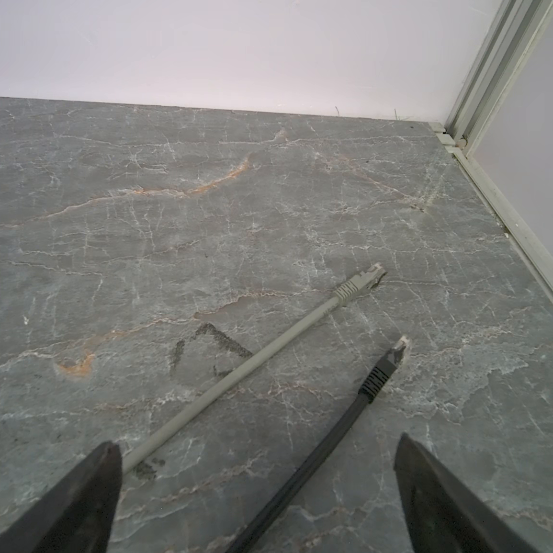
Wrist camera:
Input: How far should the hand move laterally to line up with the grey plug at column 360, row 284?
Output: About 2.7 in right.
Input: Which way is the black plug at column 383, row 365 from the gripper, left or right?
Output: Right, no doubt.
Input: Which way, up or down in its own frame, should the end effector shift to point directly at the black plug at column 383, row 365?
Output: Move down.
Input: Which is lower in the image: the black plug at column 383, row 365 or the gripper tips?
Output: In the image, the gripper tips appear lower than the black plug at column 383, row 365.
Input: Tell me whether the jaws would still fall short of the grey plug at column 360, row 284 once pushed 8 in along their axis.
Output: No.
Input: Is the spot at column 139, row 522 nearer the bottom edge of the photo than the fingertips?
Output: Yes.
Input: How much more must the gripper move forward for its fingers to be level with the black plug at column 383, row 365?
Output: Around 2.9 in to go.
